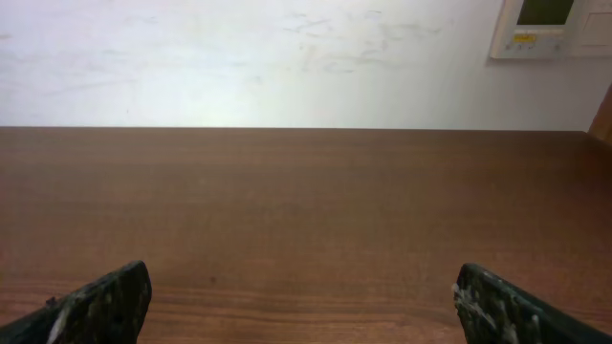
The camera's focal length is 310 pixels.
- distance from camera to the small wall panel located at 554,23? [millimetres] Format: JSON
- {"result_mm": 510}
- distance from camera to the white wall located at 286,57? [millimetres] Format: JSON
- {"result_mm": 553}
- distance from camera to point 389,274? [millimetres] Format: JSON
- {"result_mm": 307}
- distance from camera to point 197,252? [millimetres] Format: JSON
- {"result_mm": 332}
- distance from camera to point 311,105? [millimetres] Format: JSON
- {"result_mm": 598}
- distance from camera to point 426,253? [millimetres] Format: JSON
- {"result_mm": 331}
